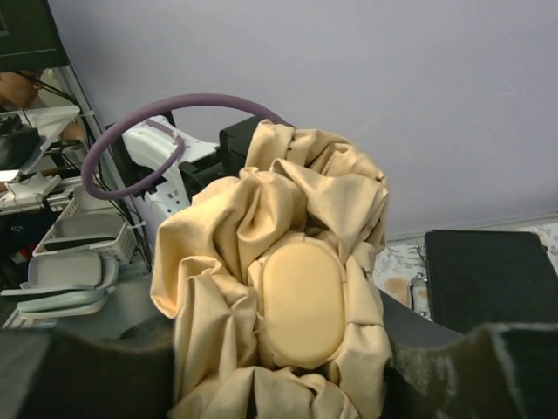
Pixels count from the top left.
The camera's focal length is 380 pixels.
Is it point [200, 337] or point [482, 304] that's closer to the camera? Answer in a sentence.
Measured from the camera, the closer of point [200, 337] and point [482, 304] is point [200, 337].
From this vantage point, how far off is point [123, 115]? Tell me briefly.
In camera coordinates, point [123, 115] has a depth of 756 mm.
Depth of point [108, 328] from the viewer? Tell me briefly.
The depth at point [108, 328] is 759 mm.
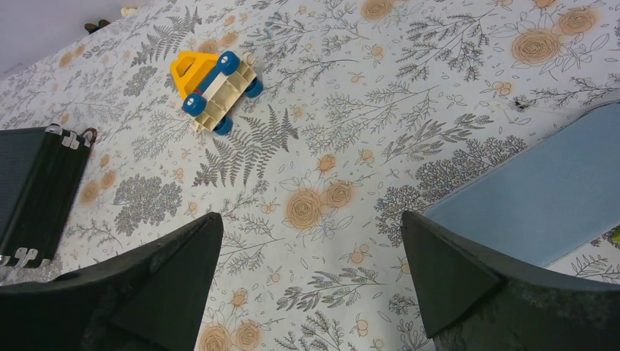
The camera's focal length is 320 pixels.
Is it point [25, 151] or point [390, 140] that's closer to the camera? Answer in a sentence.
Measured from the camera, the closer of point [25, 151] and point [390, 140] is point [390, 140].
From this vantage point, how far off is point [414, 210]? Tell me briefly.
In camera coordinates, point [414, 210] has a depth of 299 mm.
Depth of point [203, 95] from the viewer? Tell me briefly.
The depth at point [203, 95] is 388 mm.
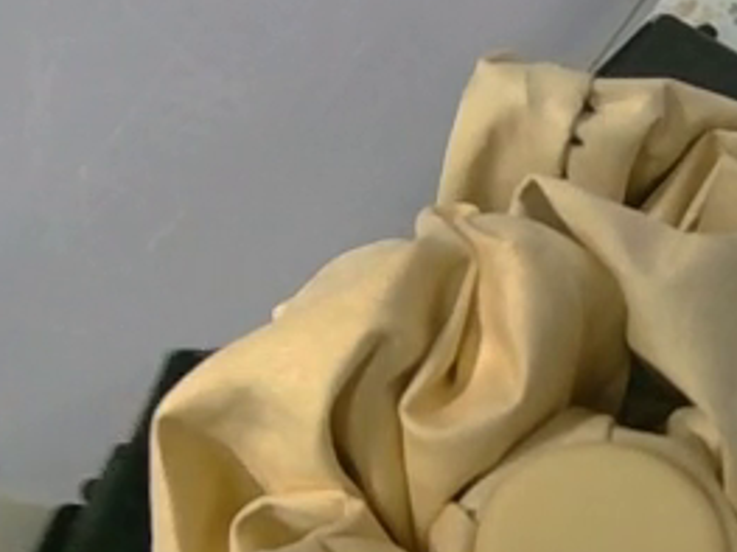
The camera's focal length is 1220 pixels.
Is it point [256, 231] or point [531, 508] that's closer to the camera? Answer in a sentence.
Measured from the camera, the closer of point [256, 231] and point [531, 508] is point [531, 508].
From this vantage point, how far off is point [343, 203]? Tell me briefly.
In camera coordinates, point [343, 203] has a depth of 890 mm.
Depth of point [183, 276] from the viewer? Tell me briefly.
The depth at point [183, 276] is 846 mm.
